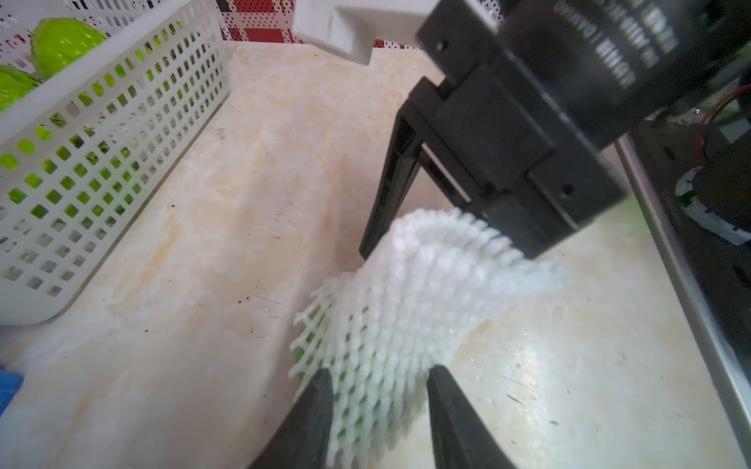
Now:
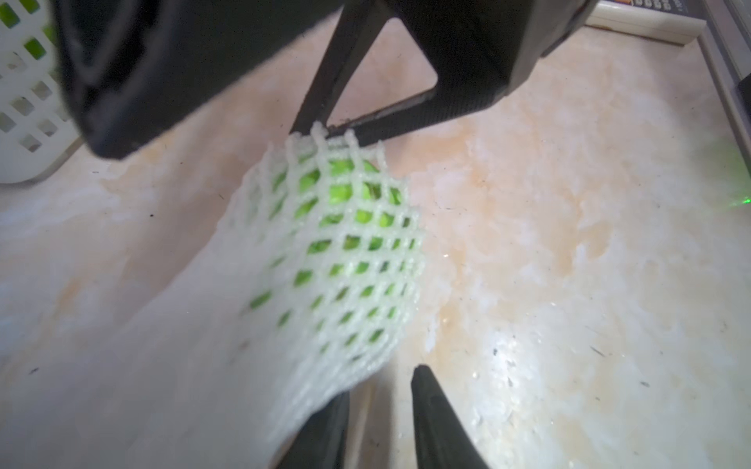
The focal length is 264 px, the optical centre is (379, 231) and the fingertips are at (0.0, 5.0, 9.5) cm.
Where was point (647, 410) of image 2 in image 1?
[559, 446]
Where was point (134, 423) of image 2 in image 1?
out of view
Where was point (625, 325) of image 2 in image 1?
[536, 370]
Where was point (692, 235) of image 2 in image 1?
[593, 275]
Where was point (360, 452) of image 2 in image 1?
out of view
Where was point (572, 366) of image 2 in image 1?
[490, 415]
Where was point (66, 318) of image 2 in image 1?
[79, 431]
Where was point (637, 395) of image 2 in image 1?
[549, 435]
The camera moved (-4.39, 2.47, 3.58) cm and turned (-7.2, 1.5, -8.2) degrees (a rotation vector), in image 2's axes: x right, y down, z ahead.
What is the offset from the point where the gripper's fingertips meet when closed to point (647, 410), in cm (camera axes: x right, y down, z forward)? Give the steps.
Same point in image 1: (559, 446)
Lens distortion: small
Corrected for the turn = (559, 446) rotated by (7.2, -1.5, 8.2) degrees = (507, 413)
Disparity in x = 507 − 647 = -140 px
Pixels from centre = 507 − 379 = 128 px
Depth = (focal length × move right − pixels from centre × move ahead) / disparity = (264 × (-4.39) − 128 × 3.58) / (-140) = (-1158.96 − 458.24) / (-140) = -1617.2 / (-140) = 11.6 cm
Right of the camera ≈ 11.8 cm
Down from the camera ≈ 7.4 cm
Offset = (right, down, depth) − fingertips = (11.8, 7.4, 11.6) − (0.0, 5.0, 9.5) = (11.8, 2.4, 2.1) cm
Between the fingers? no
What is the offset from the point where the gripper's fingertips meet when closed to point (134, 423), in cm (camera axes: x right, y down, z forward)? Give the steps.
Same point in image 1: out of view, so can't triangulate
Depth ≈ 10.2 cm
Right of the camera ≈ -9.5 cm
Down from the camera ≈ 7.0 cm
Offset = (right, down, depth) − fingertips = (-9.5, 7.0, 10.2) − (0.0, 5.0, 9.5) = (-9.5, 2.0, 0.7) cm
Between the fingers? no
